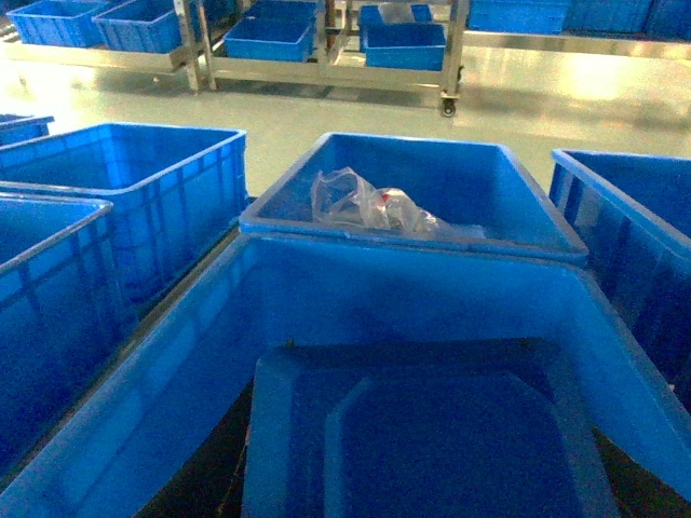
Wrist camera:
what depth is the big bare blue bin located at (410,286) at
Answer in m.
0.429
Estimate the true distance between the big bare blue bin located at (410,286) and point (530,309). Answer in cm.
11.5
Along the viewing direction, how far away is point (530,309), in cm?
41.2
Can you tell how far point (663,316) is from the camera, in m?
0.444
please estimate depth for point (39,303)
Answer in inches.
15.4
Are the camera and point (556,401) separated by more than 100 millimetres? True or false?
False.
